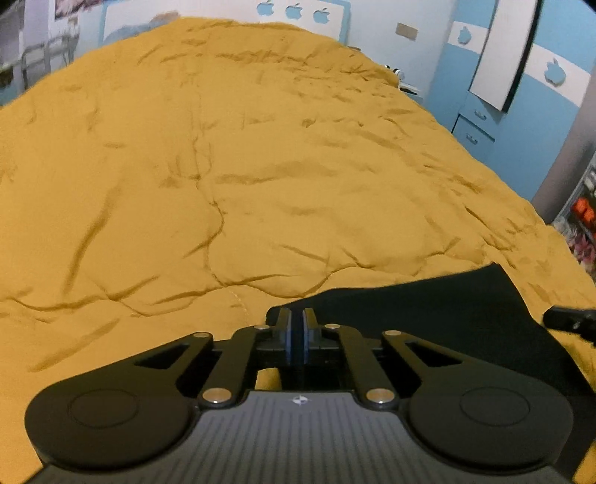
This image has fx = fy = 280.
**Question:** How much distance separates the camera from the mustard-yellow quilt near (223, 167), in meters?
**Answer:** 0.328 m.

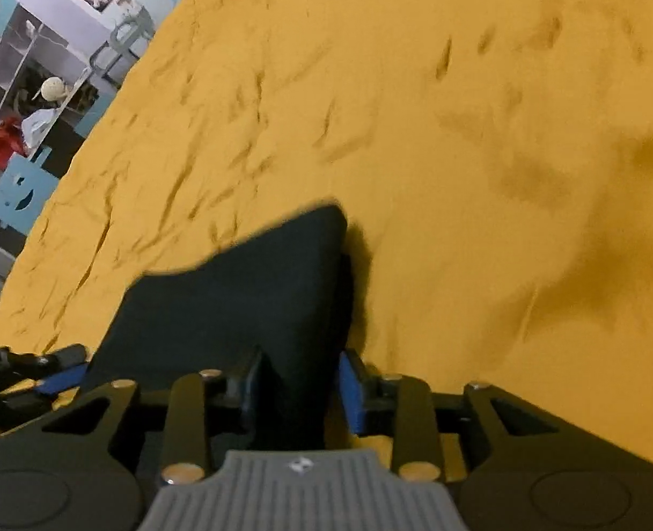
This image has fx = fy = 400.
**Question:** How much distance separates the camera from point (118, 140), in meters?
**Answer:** 0.843 m.

